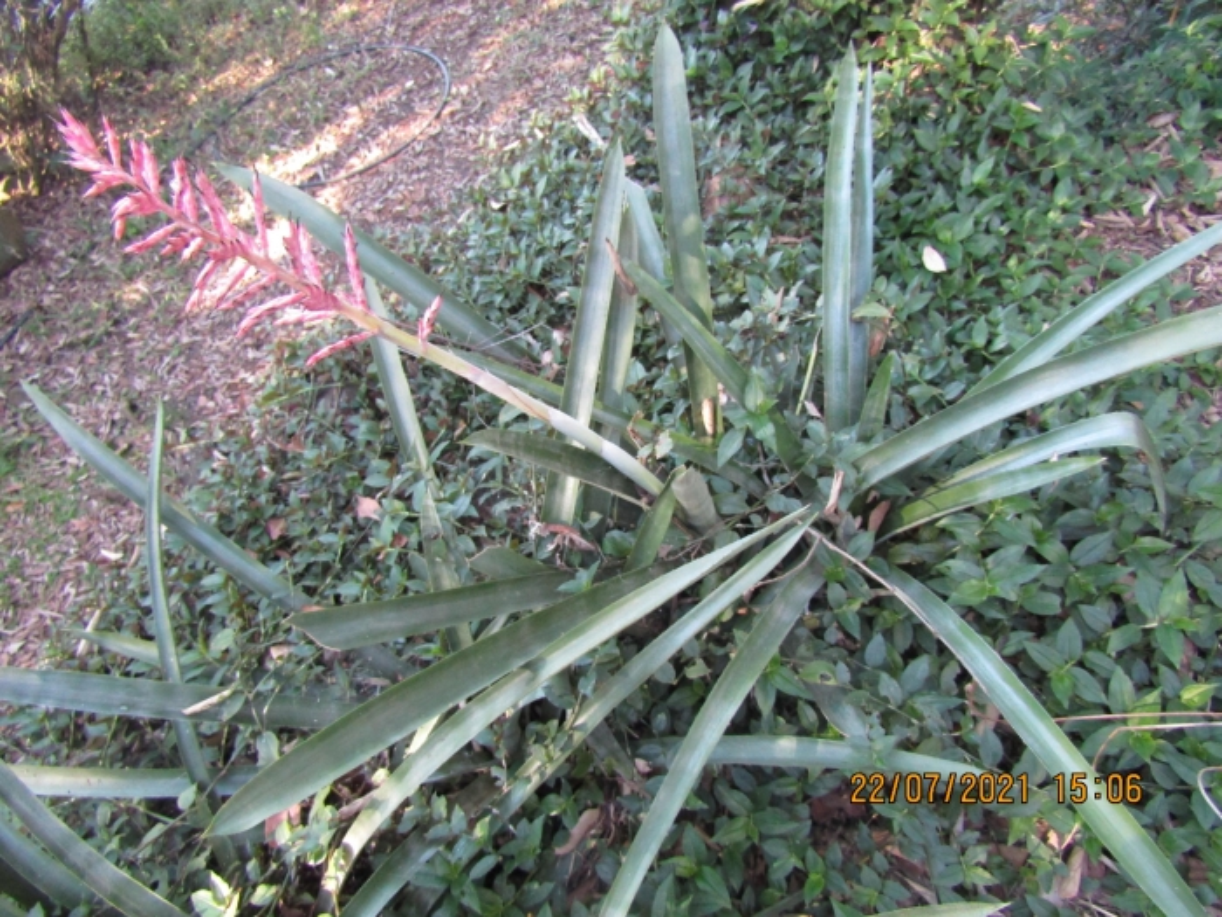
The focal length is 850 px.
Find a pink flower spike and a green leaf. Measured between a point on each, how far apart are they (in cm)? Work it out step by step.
Pink flower spike: at (355, 268), depth ~ 75.2 cm
Green leaf: at (524, 687), depth ~ 91.6 cm
Gap across the image ~ 43.3 cm
Depth gap = 91.6 - 75.2 = 16.4 cm
Straight-line distance = sqrt(gap across the image**2 + depth gap**2) = sqrt(43.3**2 + 16.4**2) = 46.3 cm
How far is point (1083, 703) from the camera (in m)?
1.025
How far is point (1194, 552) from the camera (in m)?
1.076
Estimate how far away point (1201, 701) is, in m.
0.968
